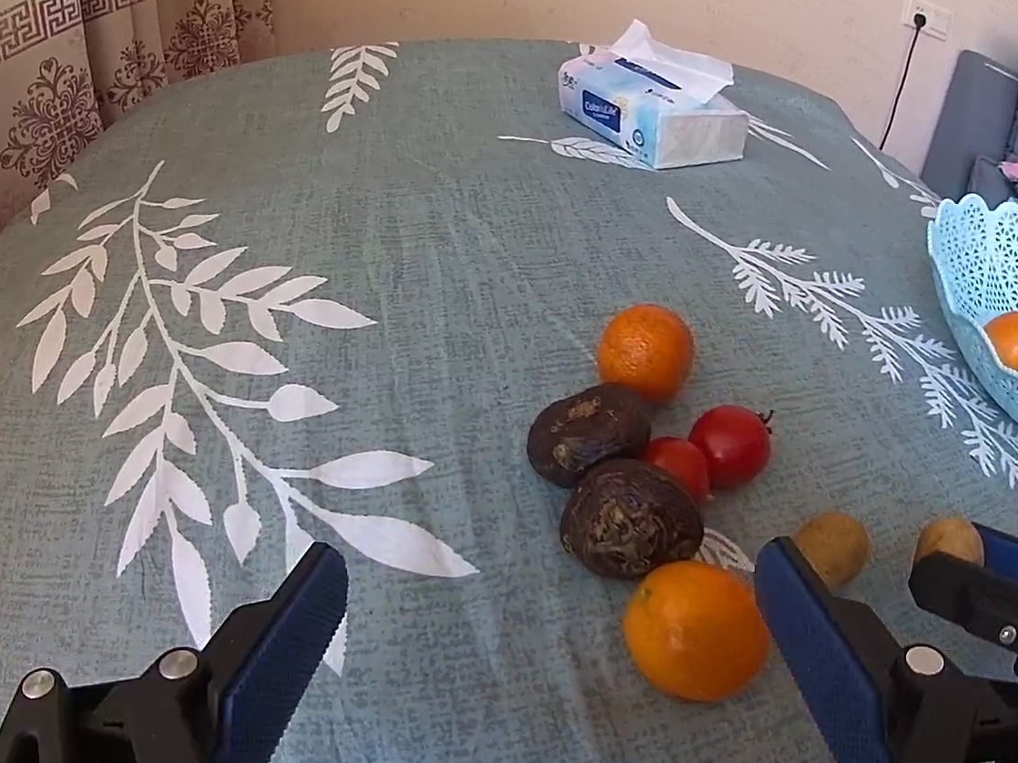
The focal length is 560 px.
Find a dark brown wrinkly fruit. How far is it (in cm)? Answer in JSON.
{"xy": [629, 520], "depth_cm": 14.7}
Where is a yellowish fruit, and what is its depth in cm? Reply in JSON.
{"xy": [831, 540], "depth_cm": 15.7}
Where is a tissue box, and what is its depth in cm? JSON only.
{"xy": [625, 100], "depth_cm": 34.4}
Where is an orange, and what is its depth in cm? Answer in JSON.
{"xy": [695, 631], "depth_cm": 12.7}
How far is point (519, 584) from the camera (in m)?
0.16
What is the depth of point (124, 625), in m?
0.13
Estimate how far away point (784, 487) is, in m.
0.19
